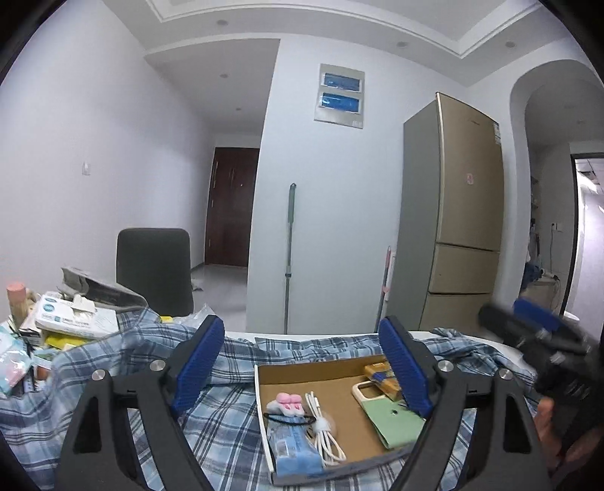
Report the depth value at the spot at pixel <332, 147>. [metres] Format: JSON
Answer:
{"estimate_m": 1.36}
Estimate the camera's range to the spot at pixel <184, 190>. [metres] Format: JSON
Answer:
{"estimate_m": 2.86}
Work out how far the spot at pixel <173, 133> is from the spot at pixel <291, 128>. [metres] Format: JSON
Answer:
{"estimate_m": 1.84}
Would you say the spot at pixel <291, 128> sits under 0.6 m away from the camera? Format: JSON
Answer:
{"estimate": false}
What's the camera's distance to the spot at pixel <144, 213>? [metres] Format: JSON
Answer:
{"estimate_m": 1.96}
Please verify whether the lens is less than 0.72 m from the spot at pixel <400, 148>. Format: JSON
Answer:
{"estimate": false}
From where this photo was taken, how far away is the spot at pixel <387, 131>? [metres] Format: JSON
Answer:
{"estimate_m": 1.35}
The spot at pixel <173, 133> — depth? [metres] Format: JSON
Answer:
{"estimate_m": 2.20}
